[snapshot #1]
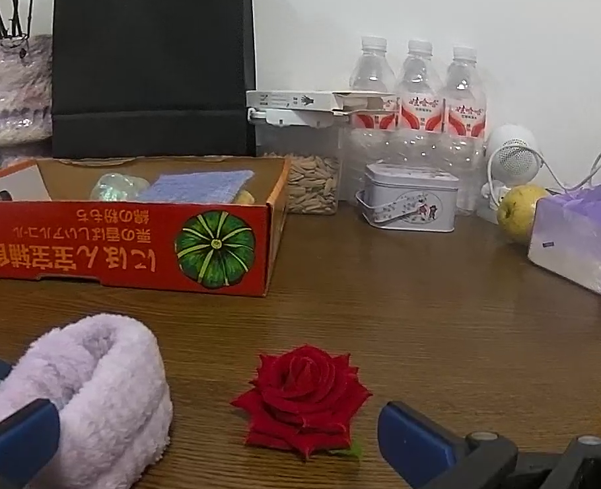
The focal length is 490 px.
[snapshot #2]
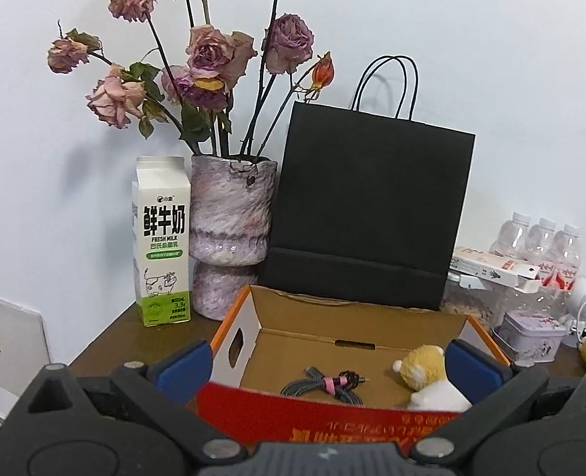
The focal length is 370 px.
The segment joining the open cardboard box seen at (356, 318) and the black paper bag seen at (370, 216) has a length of 14.3 cm.
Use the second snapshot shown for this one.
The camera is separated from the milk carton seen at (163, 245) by 46.9 cm.
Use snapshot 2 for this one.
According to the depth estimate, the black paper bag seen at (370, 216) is 47.9 cm from the camera.
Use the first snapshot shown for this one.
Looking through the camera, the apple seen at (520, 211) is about 50.5 cm away.
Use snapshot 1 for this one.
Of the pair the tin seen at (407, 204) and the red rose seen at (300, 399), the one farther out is the tin.
